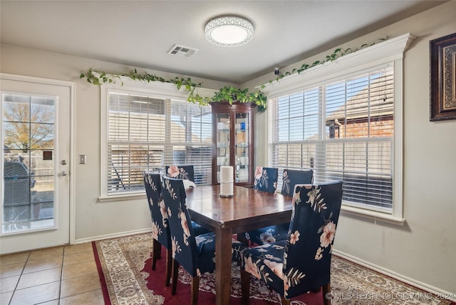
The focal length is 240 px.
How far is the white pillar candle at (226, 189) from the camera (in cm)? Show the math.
Edge pixels: (226, 182), (226, 197)
Actual size ≈ 14.3 cm
Size in the image = 197 - 182 = 15 px
Distance from the camera = focal length · actual size / size in the image = 240 · 14.3 / 15 = 228.8 cm
